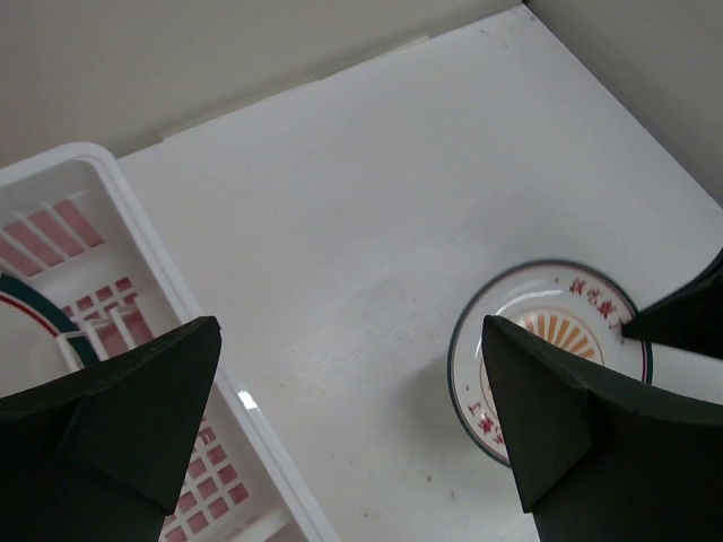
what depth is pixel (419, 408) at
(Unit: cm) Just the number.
46.1
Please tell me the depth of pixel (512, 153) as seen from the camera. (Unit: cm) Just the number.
60.4
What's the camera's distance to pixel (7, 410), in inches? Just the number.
2.9
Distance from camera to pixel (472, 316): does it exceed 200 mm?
yes
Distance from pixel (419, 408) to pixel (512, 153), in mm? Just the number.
368
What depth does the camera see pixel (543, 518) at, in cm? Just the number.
10.1
